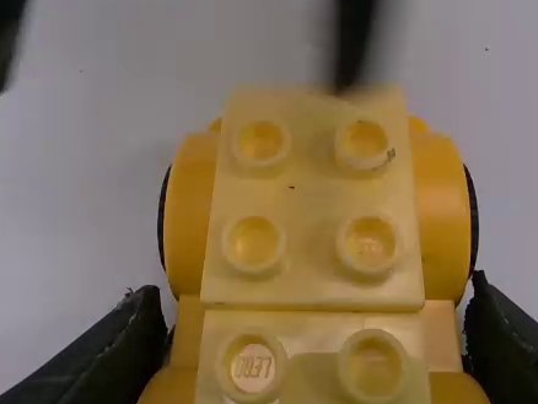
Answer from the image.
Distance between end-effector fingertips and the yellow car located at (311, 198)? around 0.033 m
